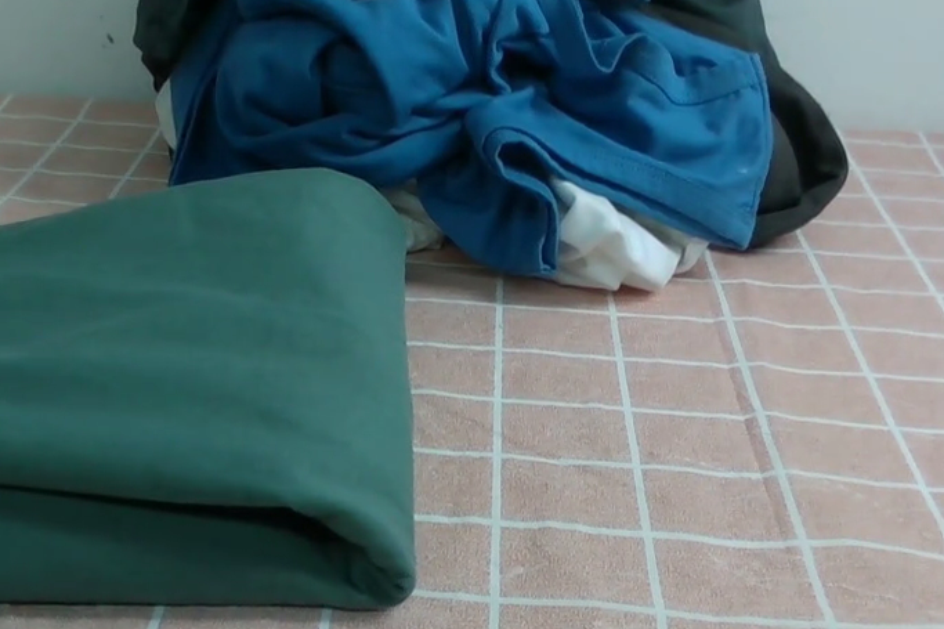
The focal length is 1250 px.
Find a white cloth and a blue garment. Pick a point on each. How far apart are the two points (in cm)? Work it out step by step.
White cloth: at (621, 250), depth ≈ 52.4 cm
Blue garment: at (480, 87), depth ≈ 53.5 cm
Difference across the image ≈ 9.2 cm
Depth difference = 53.5 - 52.4 = 1.1 cm
Distance = √(difference across the image² + depth difference²) = √(9.2² + 1.1²) = 9.3 cm
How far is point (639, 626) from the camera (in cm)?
35.9
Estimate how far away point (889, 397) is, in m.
0.470
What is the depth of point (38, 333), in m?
0.403
